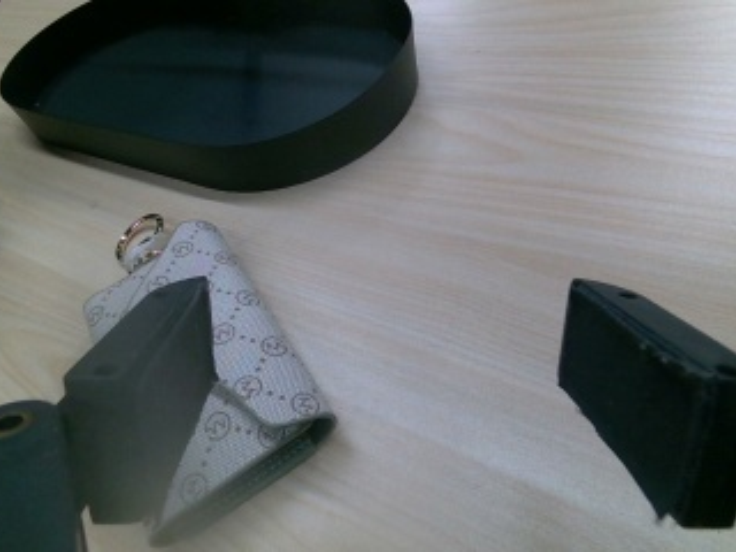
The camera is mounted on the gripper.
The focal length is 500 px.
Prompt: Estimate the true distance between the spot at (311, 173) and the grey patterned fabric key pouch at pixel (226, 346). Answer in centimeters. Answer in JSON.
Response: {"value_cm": 11}

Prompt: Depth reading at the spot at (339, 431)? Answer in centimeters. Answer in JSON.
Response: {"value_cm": 17}

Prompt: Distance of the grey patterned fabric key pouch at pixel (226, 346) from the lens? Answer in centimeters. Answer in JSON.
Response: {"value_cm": 16}

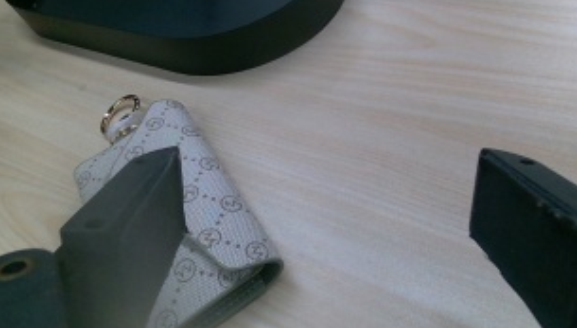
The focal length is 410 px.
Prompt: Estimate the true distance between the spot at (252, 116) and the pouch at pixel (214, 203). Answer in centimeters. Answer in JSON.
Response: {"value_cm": 7}

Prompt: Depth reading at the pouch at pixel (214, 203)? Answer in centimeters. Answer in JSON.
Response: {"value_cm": 16}

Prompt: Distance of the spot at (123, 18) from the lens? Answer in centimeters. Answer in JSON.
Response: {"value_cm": 31}

